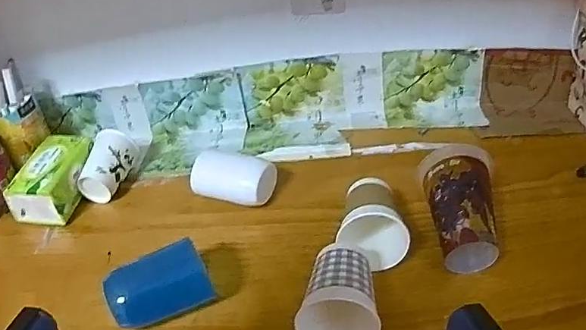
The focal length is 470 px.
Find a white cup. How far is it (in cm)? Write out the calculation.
Location: (236, 177)
Endpoints: (192, 168), (274, 186)
Apparent size = sqrt((274 - 192)^2 + (186 - 168)^2) = 84 px
Physical size: about 10.2 cm
Distance from the camera = focal length * physical size / apparent size = 470 * 10.2 / 84 = 57.1 cm
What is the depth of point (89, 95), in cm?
70.3
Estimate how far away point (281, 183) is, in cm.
59.2
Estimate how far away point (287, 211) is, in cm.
54.9
